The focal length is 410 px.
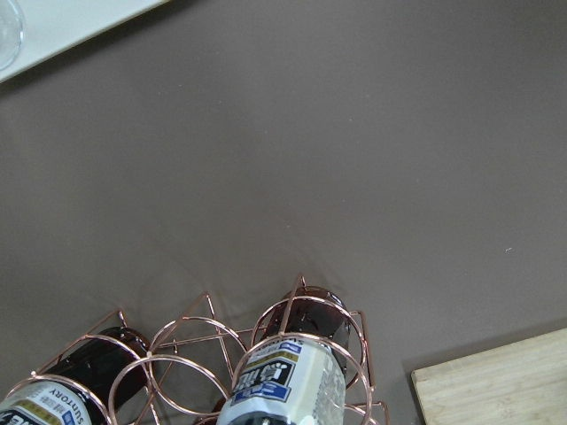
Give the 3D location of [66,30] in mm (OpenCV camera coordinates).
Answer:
(-176, -146, 330)

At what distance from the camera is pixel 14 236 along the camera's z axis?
1.231ft

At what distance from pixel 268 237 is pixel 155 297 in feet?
0.40

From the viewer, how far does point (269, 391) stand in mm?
199

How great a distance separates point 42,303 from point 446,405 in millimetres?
389

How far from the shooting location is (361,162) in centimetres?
34.5

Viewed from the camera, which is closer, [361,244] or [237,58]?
[237,58]

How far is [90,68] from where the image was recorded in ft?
1.11

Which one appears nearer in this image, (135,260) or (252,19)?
(252,19)

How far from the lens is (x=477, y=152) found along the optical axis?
339 mm

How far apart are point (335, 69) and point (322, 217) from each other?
12.3 centimetres

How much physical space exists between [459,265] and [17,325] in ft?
1.38

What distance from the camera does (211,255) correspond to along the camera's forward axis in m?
0.37

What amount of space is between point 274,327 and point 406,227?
153mm

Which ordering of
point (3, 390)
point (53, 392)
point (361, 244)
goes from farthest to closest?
point (3, 390) > point (361, 244) > point (53, 392)

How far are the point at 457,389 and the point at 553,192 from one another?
0.19 meters

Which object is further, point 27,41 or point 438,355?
point 438,355

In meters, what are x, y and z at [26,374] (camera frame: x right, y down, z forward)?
(-0.258, 0.164, 0.408)

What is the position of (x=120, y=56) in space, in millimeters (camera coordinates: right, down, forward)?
(-134, -127, 335)

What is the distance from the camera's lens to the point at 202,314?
38.4 cm

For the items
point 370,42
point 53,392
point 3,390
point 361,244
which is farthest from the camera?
point 3,390

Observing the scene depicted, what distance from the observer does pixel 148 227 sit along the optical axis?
0.37 meters

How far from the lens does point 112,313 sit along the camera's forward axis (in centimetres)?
38.7
